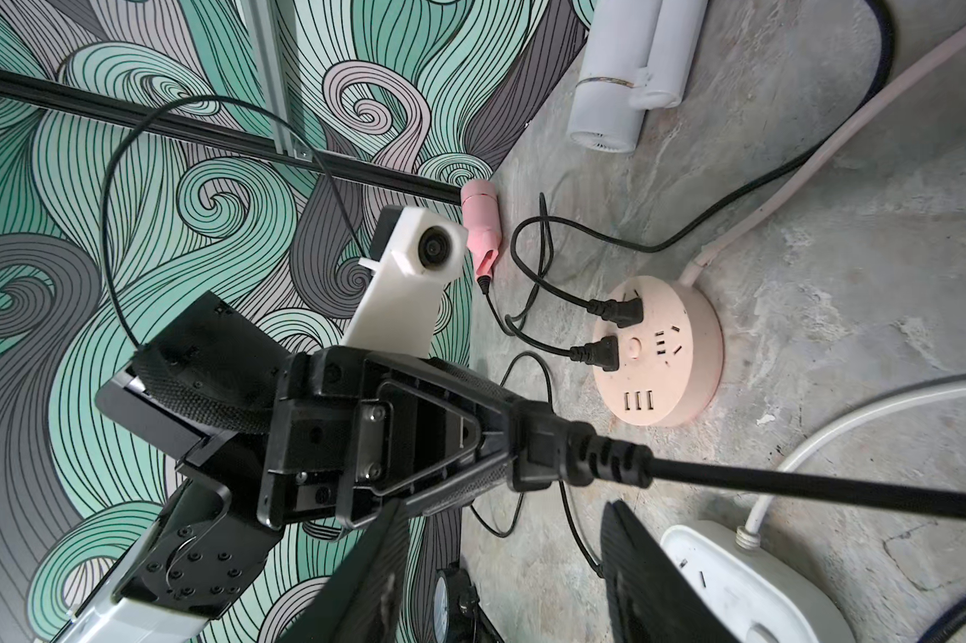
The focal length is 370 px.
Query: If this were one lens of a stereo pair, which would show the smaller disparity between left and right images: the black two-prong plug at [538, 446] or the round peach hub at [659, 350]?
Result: the round peach hub
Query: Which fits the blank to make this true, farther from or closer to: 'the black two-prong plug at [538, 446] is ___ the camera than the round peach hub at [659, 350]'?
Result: closer to
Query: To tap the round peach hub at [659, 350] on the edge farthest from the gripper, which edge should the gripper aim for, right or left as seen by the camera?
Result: right
